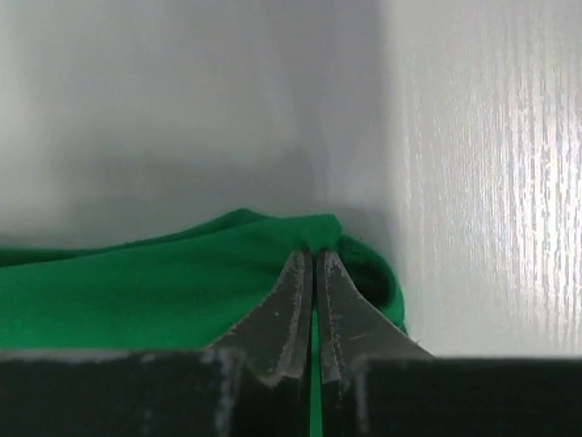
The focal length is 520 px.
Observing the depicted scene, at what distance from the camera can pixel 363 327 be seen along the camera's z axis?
0.089 metres

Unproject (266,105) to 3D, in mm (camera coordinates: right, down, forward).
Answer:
(-8, -36, 162)

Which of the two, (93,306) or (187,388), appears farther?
(93,306)

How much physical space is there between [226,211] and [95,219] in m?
0.052

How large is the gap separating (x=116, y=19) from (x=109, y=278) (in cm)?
8.5

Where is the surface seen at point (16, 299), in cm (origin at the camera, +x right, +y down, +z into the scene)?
(-9.7, 2.8, 18.6)

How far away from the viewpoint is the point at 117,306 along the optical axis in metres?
0.180

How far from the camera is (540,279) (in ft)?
0.529

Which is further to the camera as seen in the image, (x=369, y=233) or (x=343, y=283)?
(x=369, y=233)

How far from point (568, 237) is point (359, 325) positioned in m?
0.099

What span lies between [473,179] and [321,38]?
0.207 feet

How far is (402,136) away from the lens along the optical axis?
0.155 meters

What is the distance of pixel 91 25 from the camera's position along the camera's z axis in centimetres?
16.6

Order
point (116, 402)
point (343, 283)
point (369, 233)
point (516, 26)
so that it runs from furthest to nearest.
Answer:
point (369, 233), point (516, 26), point (343, 283), point (116, 402)

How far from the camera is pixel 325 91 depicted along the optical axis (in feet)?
0.511

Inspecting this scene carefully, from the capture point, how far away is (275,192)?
0.562 feet

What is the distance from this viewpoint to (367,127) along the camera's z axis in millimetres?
157

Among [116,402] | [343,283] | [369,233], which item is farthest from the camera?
[369,233]

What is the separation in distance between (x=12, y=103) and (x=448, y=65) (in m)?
0.148

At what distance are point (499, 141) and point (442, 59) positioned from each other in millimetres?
30

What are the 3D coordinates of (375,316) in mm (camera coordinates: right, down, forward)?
(16, 18, 94)

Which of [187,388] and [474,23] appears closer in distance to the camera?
[187,388]

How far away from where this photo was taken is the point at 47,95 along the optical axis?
0.585 ft
